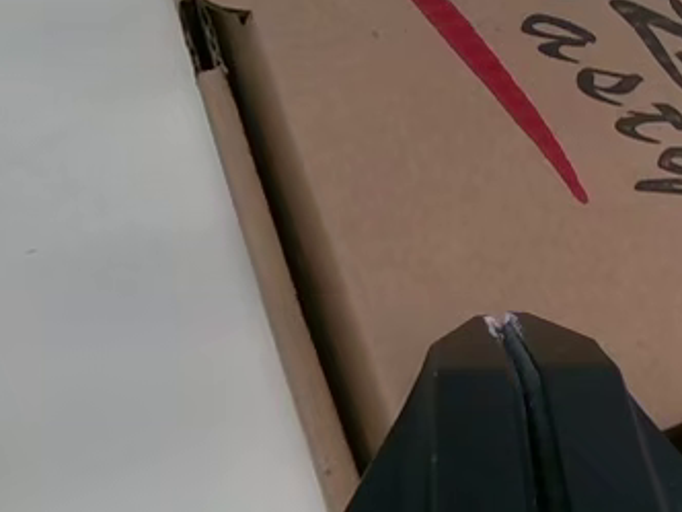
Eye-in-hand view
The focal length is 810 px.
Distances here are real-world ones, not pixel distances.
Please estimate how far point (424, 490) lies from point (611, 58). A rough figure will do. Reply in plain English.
I get 96 millimetres.
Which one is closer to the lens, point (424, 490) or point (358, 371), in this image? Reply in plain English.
Point (424, 490) is in front.
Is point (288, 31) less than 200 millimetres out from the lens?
yep
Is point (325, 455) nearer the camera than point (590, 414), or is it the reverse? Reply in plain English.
Point (590, 414), it seems.
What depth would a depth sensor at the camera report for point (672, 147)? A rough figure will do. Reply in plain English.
Approximately 125 millimetres.
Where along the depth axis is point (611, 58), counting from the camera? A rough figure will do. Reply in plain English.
It's roughly 134 millimetres from the lens.
